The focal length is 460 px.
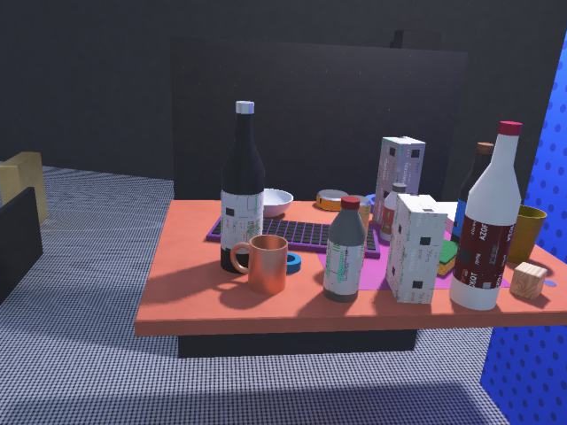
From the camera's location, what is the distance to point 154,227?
2.673 m

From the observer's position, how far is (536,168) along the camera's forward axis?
129.9 centimetres

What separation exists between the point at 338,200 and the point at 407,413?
73.4cm

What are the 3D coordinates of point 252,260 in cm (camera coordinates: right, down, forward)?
(-5.2, 8.0, 76.5)

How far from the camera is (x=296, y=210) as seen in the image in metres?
1.174

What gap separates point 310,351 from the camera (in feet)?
5.435

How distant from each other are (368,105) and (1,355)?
1.467 m

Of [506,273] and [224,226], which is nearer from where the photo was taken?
[224,226]

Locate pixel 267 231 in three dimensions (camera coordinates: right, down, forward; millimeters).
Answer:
(-35, 41, 993)

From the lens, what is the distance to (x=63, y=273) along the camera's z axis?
6.926ft

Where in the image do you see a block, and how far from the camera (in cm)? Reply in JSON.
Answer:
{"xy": [528, 281], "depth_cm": 80.1}

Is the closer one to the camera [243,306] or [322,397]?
[243,306]

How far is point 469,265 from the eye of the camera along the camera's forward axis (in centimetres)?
75.0

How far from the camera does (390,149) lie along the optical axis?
104.6 centimetres

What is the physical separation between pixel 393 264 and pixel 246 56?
767 millimetres

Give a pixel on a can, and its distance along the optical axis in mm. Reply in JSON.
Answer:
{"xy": [330, 199], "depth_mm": 1168}

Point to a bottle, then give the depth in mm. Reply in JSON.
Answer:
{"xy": [241, 190], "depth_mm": 781}

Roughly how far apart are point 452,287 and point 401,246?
0.400 feet

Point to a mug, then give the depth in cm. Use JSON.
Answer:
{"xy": [264, 263], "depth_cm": 75.2}

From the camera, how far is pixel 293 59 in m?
1.299

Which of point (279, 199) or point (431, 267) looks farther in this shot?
point (279, 199)
